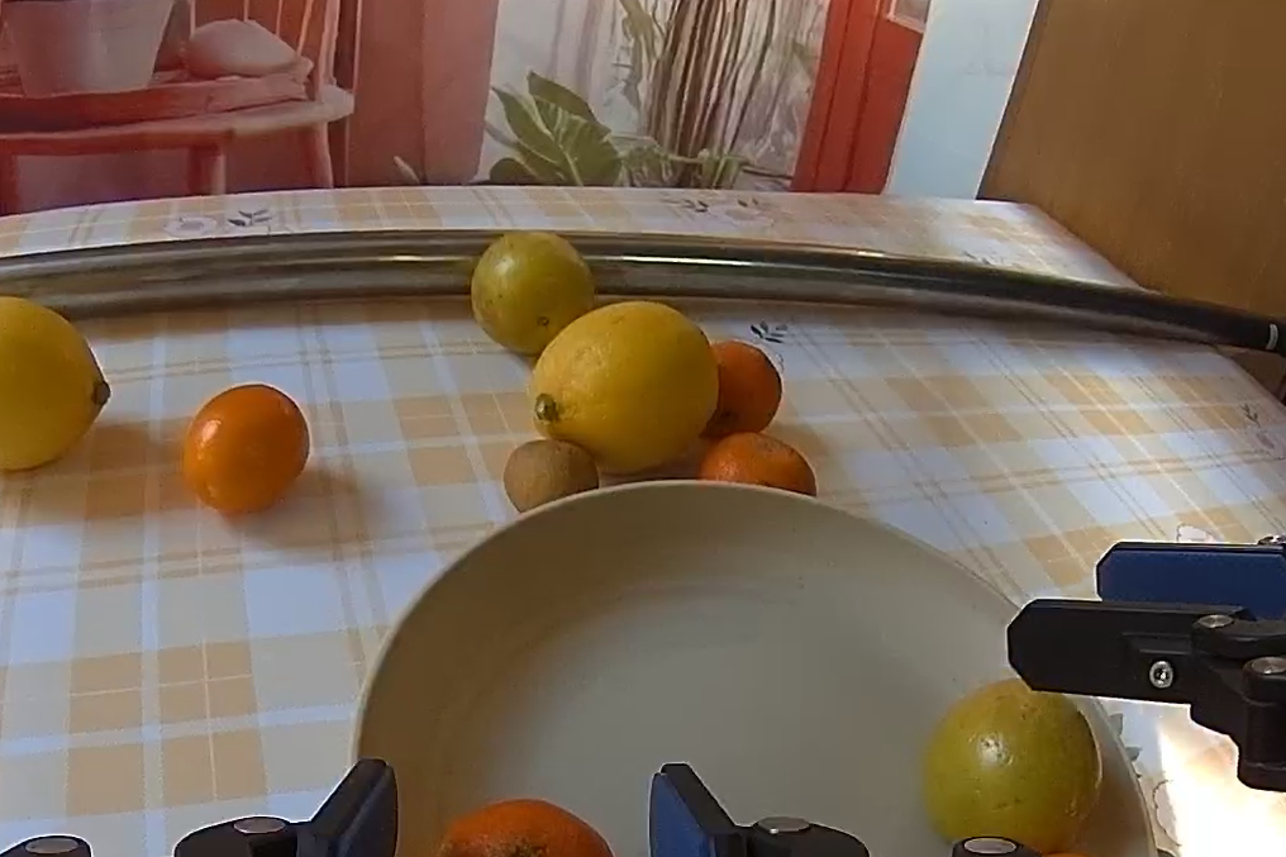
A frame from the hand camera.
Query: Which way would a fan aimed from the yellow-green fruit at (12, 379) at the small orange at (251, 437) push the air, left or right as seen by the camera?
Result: right
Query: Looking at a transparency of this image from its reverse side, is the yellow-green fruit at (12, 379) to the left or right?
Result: right
